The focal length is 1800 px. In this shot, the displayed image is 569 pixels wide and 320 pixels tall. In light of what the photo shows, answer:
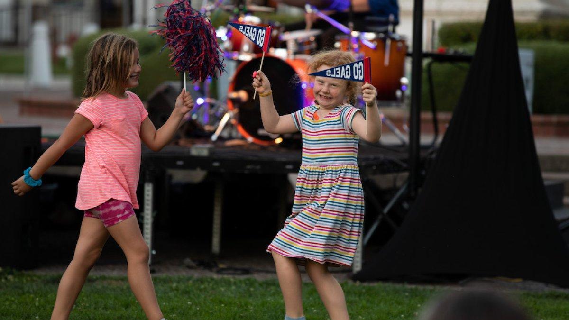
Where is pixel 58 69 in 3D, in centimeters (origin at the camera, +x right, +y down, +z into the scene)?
(-695, -279, 5528)

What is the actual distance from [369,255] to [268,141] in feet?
5.25

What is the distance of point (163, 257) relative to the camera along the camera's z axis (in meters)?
14.0

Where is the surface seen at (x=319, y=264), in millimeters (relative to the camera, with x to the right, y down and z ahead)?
(167, 492, 8477)

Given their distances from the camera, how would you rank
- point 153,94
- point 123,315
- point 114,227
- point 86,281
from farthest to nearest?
point 153,94
point 86,281
point 123,315
point 114,227

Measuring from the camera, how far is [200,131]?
1647 centimetres

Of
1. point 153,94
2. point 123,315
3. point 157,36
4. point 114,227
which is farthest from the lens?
point 157,36

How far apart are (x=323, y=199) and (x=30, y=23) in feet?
116

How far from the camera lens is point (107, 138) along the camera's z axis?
8.37m

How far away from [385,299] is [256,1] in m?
9.03

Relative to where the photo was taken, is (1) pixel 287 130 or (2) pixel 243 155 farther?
(2) pixel 243 155

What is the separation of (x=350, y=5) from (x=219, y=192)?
2.92 metres

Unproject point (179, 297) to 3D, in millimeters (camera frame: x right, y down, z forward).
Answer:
(-638, 838, 10914)

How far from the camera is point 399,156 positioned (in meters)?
14.1

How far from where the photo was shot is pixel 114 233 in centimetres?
842

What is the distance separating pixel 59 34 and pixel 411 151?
173ft

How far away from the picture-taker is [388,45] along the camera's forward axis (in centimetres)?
1633

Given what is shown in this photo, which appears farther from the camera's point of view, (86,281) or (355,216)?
(86,281)

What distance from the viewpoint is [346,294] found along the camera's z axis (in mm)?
11266

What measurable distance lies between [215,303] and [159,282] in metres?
1.31

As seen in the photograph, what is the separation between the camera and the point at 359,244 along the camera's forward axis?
489 inches

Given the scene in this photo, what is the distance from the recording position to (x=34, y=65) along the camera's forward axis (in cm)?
4016

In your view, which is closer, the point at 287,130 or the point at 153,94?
the point at 287,130
